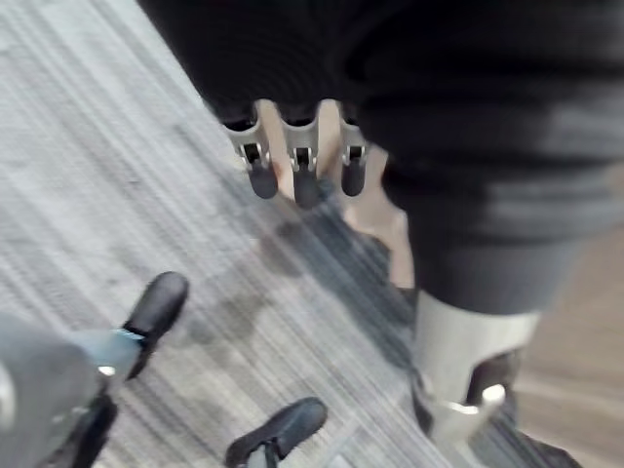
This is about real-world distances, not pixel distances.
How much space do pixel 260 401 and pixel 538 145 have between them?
610 millimetres

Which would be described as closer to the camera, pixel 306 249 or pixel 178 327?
pixel 178 327

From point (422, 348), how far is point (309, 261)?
1.737 feet

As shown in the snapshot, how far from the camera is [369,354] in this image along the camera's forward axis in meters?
0.61

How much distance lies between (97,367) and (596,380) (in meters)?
0.50

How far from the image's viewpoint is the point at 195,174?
572 millimetres

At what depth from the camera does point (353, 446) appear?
1.898 feet

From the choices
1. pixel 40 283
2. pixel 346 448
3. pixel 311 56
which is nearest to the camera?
pixel 311 56

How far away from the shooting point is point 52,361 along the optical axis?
20.6 centimetres

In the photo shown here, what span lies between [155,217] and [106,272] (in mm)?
123

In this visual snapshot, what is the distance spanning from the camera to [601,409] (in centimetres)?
30.1

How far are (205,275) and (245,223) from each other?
12.4 centimetres

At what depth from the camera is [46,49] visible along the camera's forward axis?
1.751 ft

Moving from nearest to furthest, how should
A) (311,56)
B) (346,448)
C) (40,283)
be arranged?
1. (311,56)
2. (40,283)
3. (346,448)

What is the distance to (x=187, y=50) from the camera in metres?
0.07

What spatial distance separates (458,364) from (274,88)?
85 millimetres

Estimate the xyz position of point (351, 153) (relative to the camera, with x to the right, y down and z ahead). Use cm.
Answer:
(1.6, -4.3, 14.4)

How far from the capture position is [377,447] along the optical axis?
1.938 feet

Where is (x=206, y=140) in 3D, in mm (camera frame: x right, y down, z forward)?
(-223, -200, 584)

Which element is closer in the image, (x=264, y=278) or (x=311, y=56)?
(x=311, y=56)

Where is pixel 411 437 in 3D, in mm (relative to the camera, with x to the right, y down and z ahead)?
(195, 408, 613)

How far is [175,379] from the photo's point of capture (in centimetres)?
52.3
